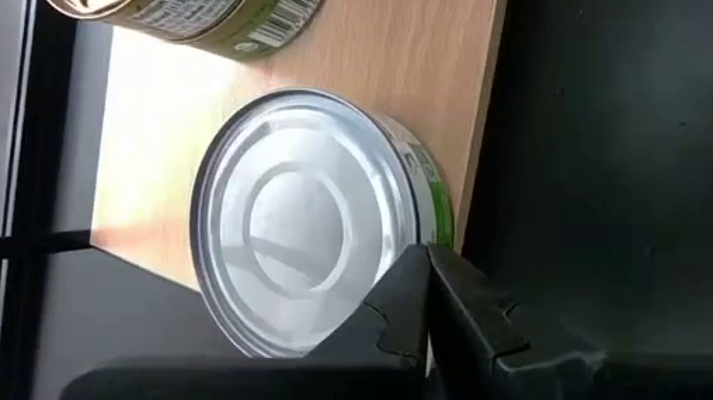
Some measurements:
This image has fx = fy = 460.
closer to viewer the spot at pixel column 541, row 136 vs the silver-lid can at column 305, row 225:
the silver-lid can at column 305, row 225
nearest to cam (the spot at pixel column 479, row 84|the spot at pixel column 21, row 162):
the spot at pixel column 479, row 84
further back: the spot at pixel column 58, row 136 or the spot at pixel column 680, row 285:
the spot at pixel column 58, row 136
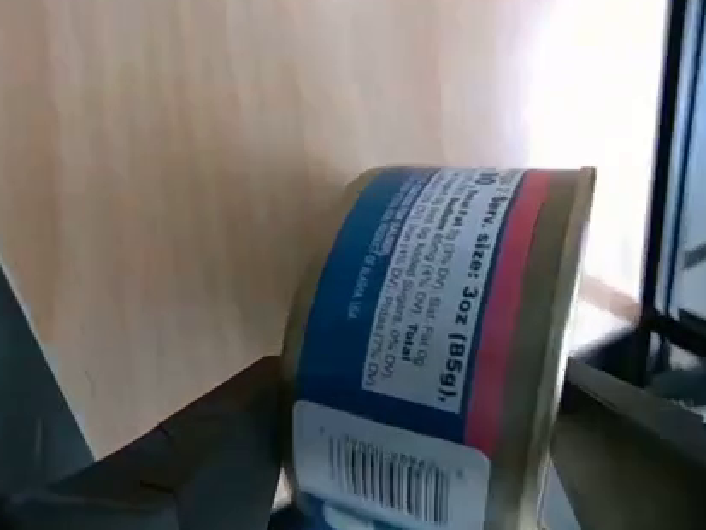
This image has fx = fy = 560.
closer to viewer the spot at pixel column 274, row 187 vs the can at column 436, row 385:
the can at column 436, row 385
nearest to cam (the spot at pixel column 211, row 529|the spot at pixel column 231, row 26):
the spot at pixel column 211, row 529
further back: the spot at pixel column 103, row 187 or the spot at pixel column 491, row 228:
the spot at pixel column 103, row 187
